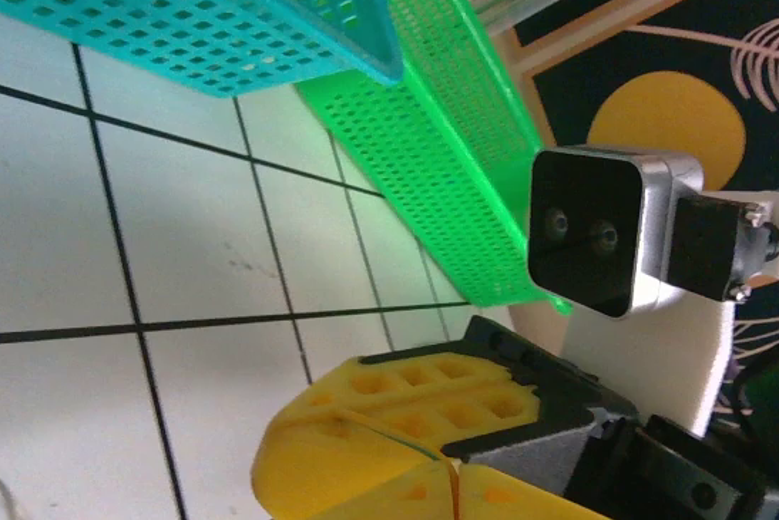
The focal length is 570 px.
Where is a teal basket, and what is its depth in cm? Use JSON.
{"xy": [222, 19], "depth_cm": 24.0}
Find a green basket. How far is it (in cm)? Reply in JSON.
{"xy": [447, 143], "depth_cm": 39.2}
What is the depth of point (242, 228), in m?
0.315
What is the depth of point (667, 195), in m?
0.136
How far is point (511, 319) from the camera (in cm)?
70.1
